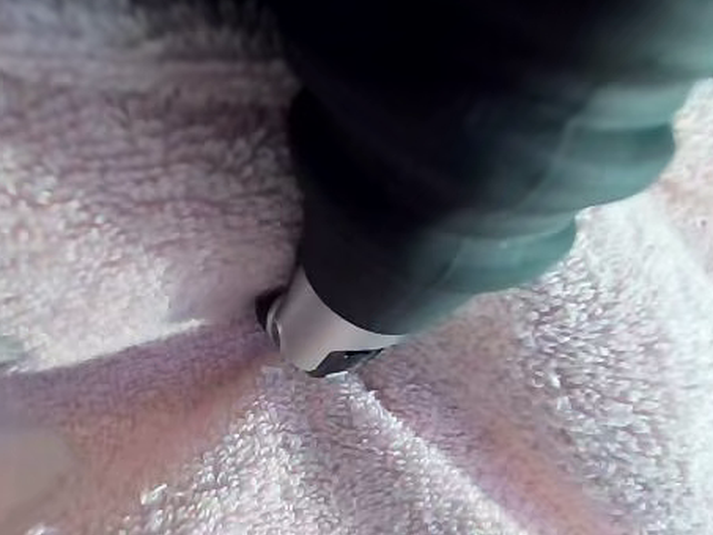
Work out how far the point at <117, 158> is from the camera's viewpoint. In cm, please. Roughly 8.1 cm.
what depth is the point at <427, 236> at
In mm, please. Roughly 71 mm.
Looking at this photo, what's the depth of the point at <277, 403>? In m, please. Roughly 0.099 m.
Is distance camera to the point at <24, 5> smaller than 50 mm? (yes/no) No.
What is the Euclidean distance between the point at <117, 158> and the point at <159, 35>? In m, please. Roughly 0.022 m.
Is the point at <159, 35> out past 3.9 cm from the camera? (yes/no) Yes.
